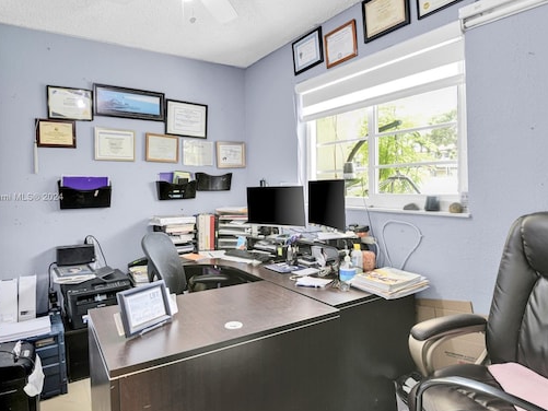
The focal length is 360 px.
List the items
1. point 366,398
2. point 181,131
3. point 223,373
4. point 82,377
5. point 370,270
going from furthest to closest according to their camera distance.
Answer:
point 181,131 > point 82,377 > point 370,270 > point 366,398 > point 223,373

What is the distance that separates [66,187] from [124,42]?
1.32 m

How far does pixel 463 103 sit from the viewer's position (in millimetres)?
1955

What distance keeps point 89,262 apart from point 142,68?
5.76ft

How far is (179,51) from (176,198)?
1.35 meters

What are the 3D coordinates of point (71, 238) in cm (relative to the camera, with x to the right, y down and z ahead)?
(-167, 27, 295)

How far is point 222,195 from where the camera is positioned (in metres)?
3.65

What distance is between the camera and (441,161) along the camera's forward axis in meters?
2.09

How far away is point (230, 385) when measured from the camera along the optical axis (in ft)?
4.42

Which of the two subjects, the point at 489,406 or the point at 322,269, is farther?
the point at 322,269

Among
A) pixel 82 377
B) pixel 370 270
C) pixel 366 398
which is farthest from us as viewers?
pixel 82 377

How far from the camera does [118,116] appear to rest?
307 cm

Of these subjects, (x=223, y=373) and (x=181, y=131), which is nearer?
(x=223, y=373)

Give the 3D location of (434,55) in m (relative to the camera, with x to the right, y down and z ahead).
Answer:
(0.90, -0.85, 1.99)

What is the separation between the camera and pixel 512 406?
4.02ft

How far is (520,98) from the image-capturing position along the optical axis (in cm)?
166

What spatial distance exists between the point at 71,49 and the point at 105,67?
27 centimetres

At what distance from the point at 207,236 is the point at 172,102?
1305 mm

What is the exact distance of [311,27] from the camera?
2.76 metres

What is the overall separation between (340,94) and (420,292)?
1.44 meters

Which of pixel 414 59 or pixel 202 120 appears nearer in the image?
pixel 414 59

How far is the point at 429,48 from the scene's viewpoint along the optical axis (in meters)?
2.00

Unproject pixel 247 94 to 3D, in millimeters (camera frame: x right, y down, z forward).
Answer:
(-276, -1164, 3707)
